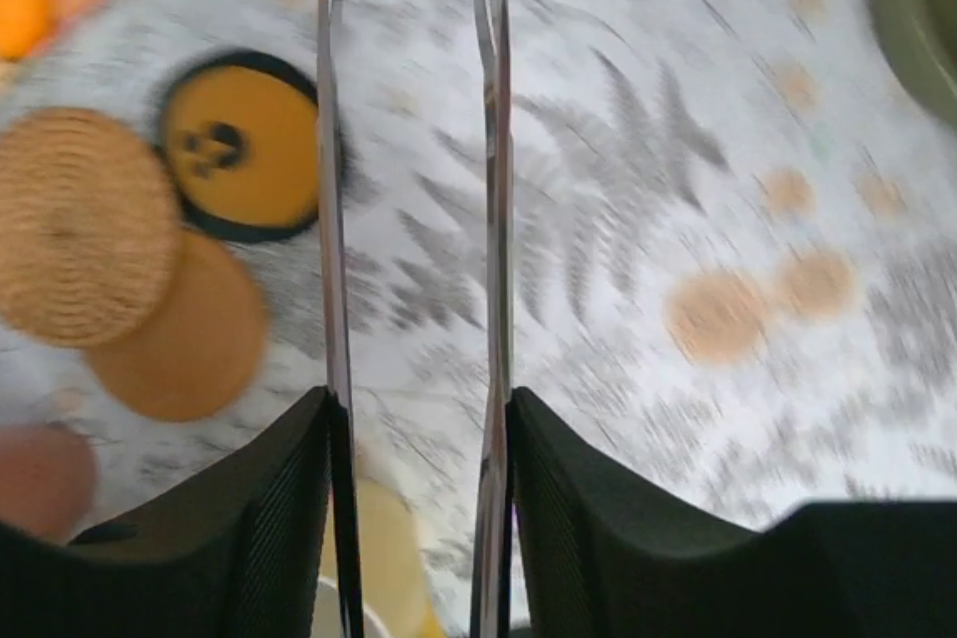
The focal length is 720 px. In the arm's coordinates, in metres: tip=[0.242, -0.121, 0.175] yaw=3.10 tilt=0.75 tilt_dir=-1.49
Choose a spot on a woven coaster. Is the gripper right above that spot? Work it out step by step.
Woven coaster: at (75, 222)
Going straight down, the gripper lands at: (471, 297)
Gap right in the image ≈ -0.174 m
Gap up in the image ≈ 0.032 m
Image right, in the arm's axes = (cos(yaw), sin(yaw)) = (cos(3.10), sin(3.10)) = (-0.999, 0.042)
Image up, in the arm's axes = (-sin(yaw), cos(yaw)) = (-0.042, -0.999)
Move = gap right × image right + gap up × image up = -0.174 × (-0.999, 0.042) + 0.032 × (-0.042, -0.999) = (0.172, -0.039) m
New position = tip + move = (0.242, -0.121) + (0.172, -0.039) = (0.414, -0.160) m
Distance to move = √(0.172² + (-0.039)²) = 0.176 m
Lined up (within 0.02 m)? 0.176 ≥ 0.02, so no
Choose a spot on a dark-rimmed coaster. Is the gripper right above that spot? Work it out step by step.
Dark-rimmed coaster: at (237, 120)
Going straight down, the gripper lands at: (471, 297)
Gap right in the image ≈ -0.101 m
Gap up in the image ≈ 0.076 m
Image right, in the arm's axes = (cos(yaw), sin(yaw)) = (cos(3.10), sin(3.10)) = (-0.999, 0.042)
Image up, in the arm's axes = (-sin(yaw), cos(yaw)) = (-0.042, -0.999)
Move = gap right × image right + gap up × image up = -0.101 × (-0.999, 0.042) + 0.076 × (-0.042, -0.999) = (0.098, -0.080) m
New position = tip + move = (0.242, -0.121) + (0.098, -0.080) = (0.340, -0.201) m
Distance to move = √(0.098² + (-0.080)²) = 0.127 m
Lined up (within 0.02 m)? 0.127 ≥ 0.02, so no
